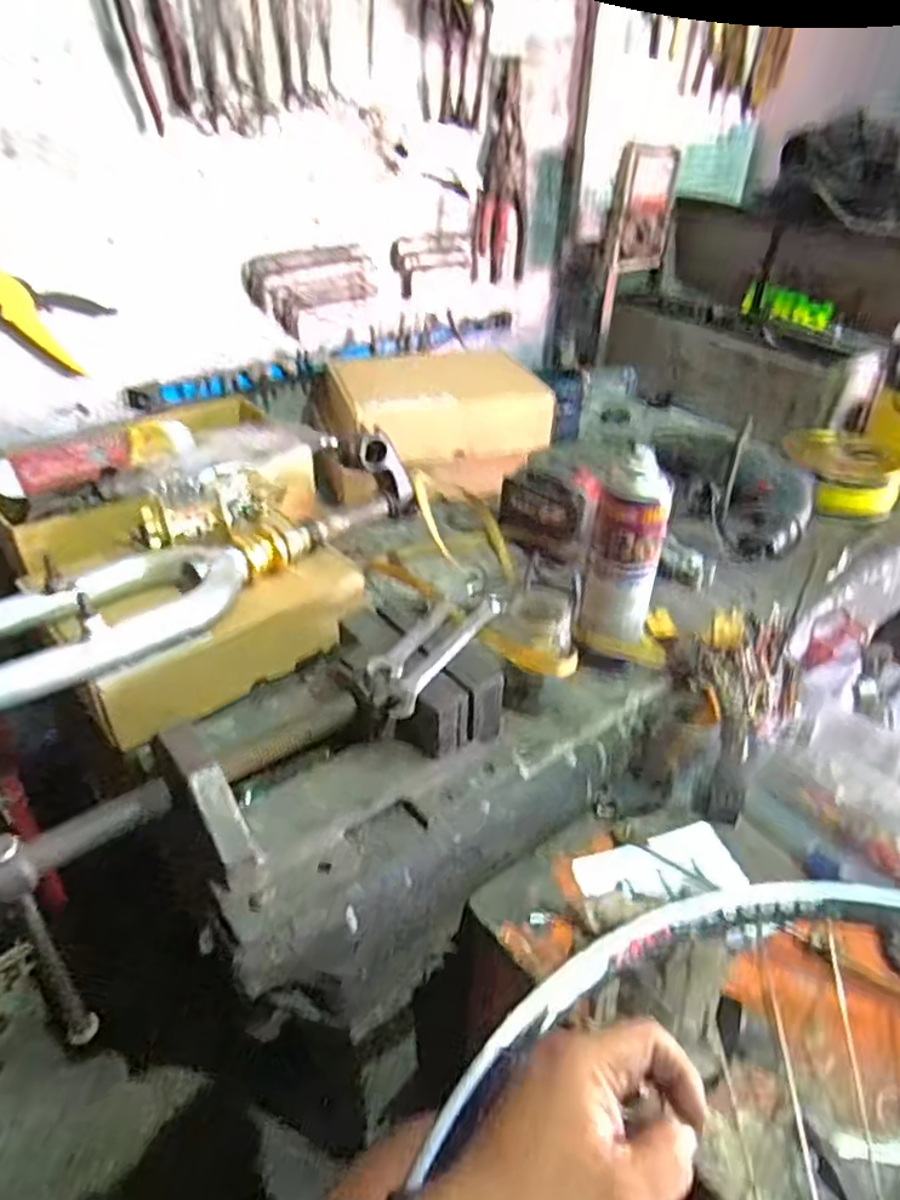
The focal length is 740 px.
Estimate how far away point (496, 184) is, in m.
1.095
